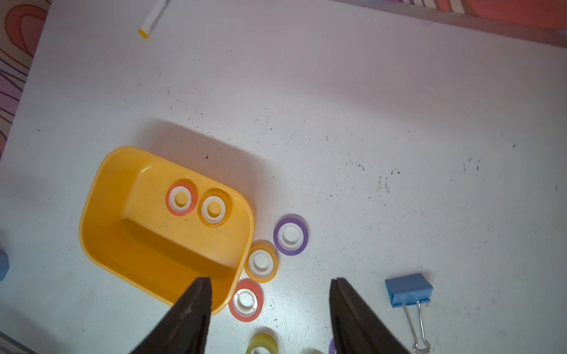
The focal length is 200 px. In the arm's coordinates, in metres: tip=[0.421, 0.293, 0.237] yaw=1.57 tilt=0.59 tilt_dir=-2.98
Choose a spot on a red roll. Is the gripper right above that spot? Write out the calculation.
Red roll: at (245, 301)
Where the gripper would land: (292, 229)
Gap right in the picture ≈ -0.074 m
Gap up in the picture ≈ -0.107 m
Picture right, in the arm's axes = (cos(yaw), sin(yaw)) = (cos(1.57), sin(1.57)) = (0.001, 1.000)
Picture up, in the arm's axes = (-sin(yaw), cos(yaw)) = (-1.000, 0.001)
Move = gap right · picture right + gap up · picture up = -0.074 · (0.001, 1.000) + (-0.107) · (-1.000, 0.001) = (0.107, -0.074) m
Target = tip + move = (0.421, 0.293) + (0.107, -0.074) = (0.528, 0.219) m
Distance to move = √(0.107² + (-0.074)²) = 0.130 m
Lined up (within 0.02 m)? 0.130 ≥ 0.02, so no
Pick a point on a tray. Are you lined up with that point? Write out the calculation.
Tray: at (101, 196)
Where the gripper would land: (292, 229)
Gap right in the picture ≈ -0.301 m
Gap up in the picture ≈ 0.044 m
Picture right, in the arm's axes = (cos(yaw), sin(yaw)) = (cos(1.57), sin(1.57)) = (0.001, 1.000)
Picture up, in the arm's axes = (-sin(yaw), cos(yaw)) = (-1.000, 0.001)
Move = gap right · picture right + gap up · picture up = -0.301 · (0.001, 1.000) + 0.044 · (-1.000, 0.001) = (-0.044, -0.301) m
Target = tip + move = (0.421, 0.293) + (-0.044, -0.301) = (0.377, -0.008) m
Distance to move = √((-0.044)² + (-0.301)²) = 0.304 m
Lined up (within 0.02 m)? 0.304 ≥ 0.02, so no
